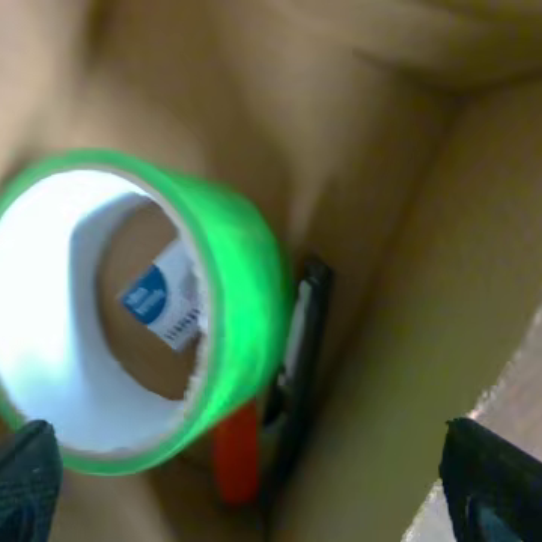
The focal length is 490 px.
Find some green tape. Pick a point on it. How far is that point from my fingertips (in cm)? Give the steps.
Where the fingertips would meet: at (252, 445), depth ≈ 9.5 cm
Green tape: at (33, 369), depth ≈ 15.7 cm
Ahead = object depth - fingertip depth = 15.7 - 9.5 = 6.2 cm
Right of the fingertips ≈ -7.1 cm
Down from the fingertips ≈ -0.2 cm
Distance = √(ahead² + right² + down²) = √(6.2² + (-7.1)² + (-0.2)²) = 9.4 cm
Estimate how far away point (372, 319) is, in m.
0.176
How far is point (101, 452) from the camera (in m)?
0.131
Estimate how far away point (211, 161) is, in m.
0.184
